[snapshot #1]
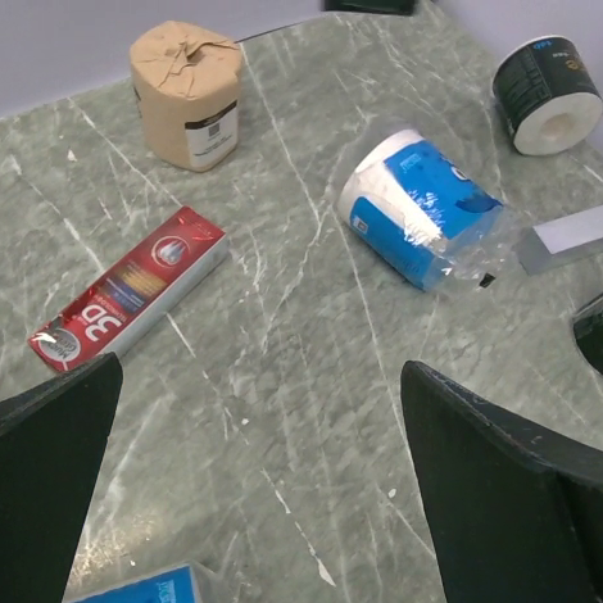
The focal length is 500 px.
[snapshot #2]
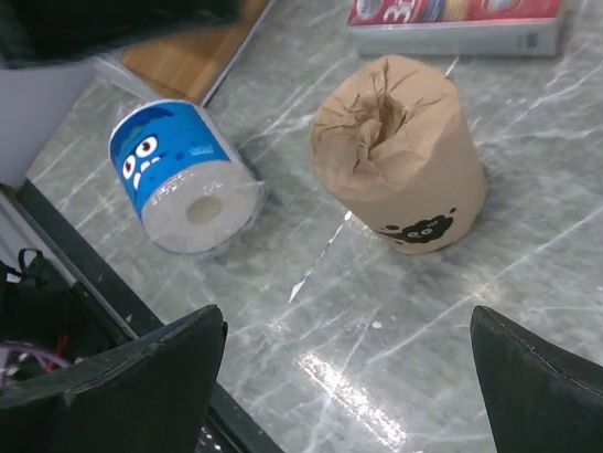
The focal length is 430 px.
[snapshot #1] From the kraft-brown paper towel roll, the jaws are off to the right as seen in the photo.
